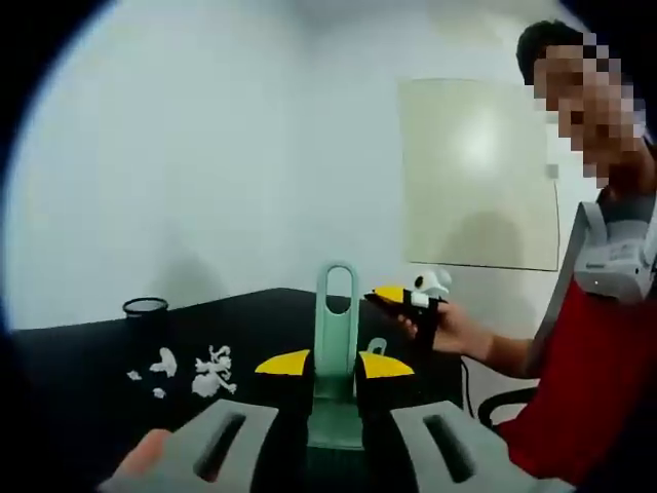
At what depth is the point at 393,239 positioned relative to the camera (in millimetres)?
729

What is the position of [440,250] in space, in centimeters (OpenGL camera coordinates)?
(34.9, 1.0, -65.6)

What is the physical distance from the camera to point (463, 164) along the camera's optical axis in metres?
0.598

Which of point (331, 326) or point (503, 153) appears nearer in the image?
point (331, 326)

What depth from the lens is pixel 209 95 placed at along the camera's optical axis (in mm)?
495

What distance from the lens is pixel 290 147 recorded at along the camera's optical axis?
90.7 centimetres

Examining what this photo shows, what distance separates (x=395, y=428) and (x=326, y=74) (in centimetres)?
122.2

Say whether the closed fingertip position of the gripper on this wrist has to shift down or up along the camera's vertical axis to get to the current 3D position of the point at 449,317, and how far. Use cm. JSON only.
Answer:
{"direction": "down", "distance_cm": 7.0}

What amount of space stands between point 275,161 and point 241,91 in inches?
13.73

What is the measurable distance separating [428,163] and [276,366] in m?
0.759

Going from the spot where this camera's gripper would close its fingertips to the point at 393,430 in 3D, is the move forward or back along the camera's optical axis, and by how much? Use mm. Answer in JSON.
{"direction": "back", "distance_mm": 78}

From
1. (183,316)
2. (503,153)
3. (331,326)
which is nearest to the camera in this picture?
(331,326)

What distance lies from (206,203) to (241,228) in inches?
6.75

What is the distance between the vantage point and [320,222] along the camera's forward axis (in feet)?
2.798

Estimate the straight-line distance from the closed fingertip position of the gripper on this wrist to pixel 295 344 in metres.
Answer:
0.308

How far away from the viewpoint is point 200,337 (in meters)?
0.364

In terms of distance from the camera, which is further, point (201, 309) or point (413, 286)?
point (413, 286)

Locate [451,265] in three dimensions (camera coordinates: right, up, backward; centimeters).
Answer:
(38.2, -4.0, -64.0)

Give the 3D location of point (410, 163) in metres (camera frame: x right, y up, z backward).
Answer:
(0.265, 0.314, -0.686)

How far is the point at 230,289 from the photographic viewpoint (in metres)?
0.702

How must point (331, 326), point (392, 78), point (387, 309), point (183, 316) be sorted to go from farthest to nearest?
point (392, 78) → point (183, 316) → point (387, 309) → point (331, 326)

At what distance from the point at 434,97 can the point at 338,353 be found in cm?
91.0

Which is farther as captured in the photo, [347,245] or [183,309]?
[347,245]

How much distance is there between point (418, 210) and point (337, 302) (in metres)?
0.417

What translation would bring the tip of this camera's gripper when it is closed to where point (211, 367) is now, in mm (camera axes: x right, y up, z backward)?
(-162, -102, -102)

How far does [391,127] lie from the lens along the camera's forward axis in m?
0.708

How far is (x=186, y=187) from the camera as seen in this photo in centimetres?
51.4
